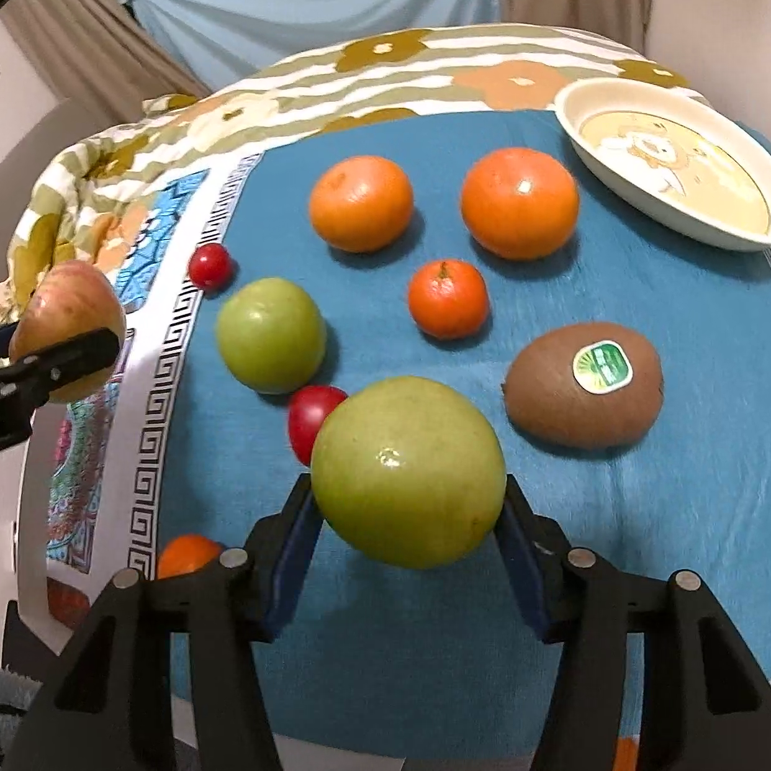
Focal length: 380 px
width check, the green apple vs 2 centimetres: is it wider
True or false? True.
